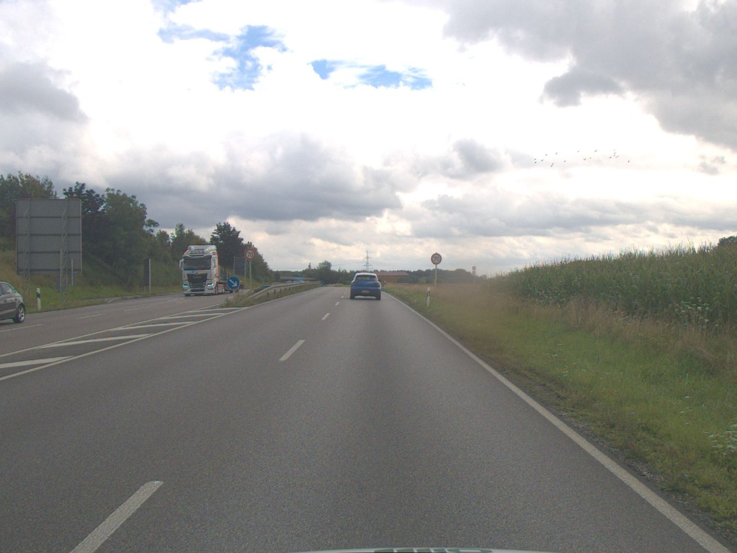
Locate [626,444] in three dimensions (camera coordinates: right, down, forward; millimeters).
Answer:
(2418, 1501, 6895)

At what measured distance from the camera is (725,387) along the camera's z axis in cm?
1060

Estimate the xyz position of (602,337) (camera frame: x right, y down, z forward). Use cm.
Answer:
(556, 137, 1749)

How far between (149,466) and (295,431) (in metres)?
1.76

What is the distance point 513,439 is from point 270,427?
2.41m

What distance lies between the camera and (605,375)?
1169 centimetres

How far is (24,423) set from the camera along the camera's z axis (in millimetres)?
7680

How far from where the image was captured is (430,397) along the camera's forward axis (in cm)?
960

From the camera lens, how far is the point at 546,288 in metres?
29.3

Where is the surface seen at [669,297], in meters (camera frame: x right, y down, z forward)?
(7.16, 0.47, 17.49)

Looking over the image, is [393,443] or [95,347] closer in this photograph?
[393,443]

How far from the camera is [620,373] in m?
12.2

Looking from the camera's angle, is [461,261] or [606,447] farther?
[461,261]

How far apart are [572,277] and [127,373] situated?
1760 centimetres

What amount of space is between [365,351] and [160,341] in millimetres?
5047

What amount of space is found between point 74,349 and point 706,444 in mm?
12521

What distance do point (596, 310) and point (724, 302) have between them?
224 inches

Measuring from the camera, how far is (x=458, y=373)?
11691 mm

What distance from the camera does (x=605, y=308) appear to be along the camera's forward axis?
1935 centimetres

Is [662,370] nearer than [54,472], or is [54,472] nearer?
[54,472]

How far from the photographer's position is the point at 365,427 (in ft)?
25.1

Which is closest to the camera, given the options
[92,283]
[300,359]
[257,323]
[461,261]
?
[300,359]

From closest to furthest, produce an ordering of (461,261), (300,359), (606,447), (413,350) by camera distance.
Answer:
(606,447) < (300,359) < (413,350) < (461,261)
